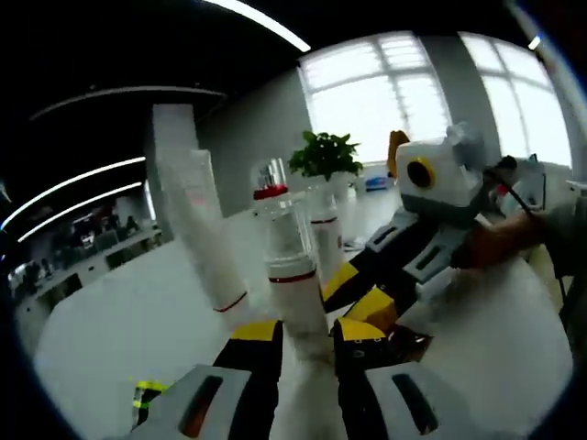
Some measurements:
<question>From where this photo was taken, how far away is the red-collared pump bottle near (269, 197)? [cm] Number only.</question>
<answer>23.5</answer>
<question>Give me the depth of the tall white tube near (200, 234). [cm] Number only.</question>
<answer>15.2</answer>
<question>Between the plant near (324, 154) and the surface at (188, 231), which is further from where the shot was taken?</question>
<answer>plant near (324, 154)</answer>
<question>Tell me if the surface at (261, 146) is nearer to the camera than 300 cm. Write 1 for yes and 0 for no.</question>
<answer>1</answer>
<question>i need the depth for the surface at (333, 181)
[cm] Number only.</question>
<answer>88.7</answer>
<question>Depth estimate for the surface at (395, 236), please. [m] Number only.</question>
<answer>0.153</answer>
